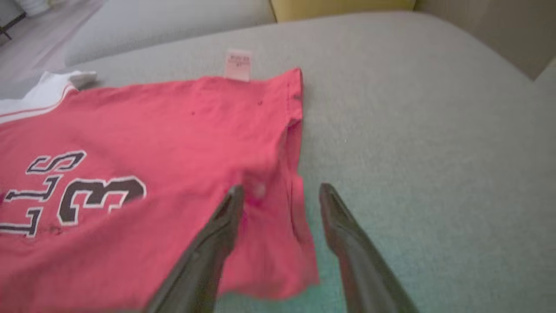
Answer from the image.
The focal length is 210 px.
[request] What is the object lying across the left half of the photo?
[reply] It is a red garment with a white collar and dark-and-white lettering.
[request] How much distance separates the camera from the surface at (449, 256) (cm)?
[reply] Close to 13.8 centimetres.
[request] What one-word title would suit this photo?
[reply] Laundry
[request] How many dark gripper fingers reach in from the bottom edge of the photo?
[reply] Two fingers
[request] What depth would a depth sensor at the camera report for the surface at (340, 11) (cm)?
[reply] It's about 45.2 centimetres away.
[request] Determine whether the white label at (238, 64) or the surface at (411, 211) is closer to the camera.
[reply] The surface at (411, 211) is closer to the camera.
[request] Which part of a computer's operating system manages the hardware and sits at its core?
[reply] The kernel
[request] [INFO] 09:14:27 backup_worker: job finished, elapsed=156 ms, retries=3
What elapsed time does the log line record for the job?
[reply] 156 ms
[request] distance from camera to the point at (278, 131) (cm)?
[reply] Approximately 18.5 centimetres.
